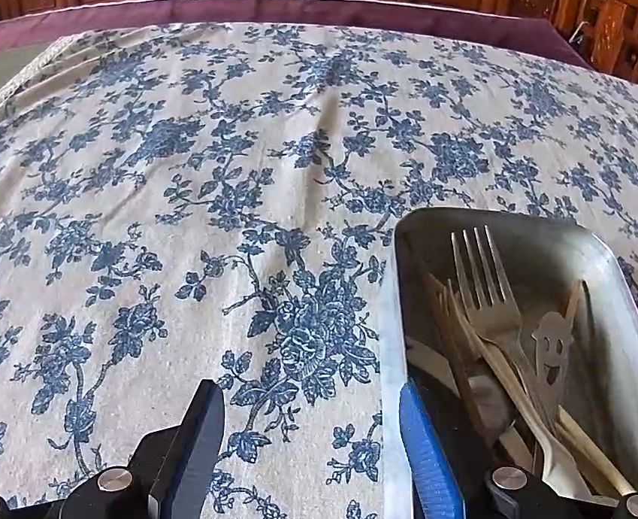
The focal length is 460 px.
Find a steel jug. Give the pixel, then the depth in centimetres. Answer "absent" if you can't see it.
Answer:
absent
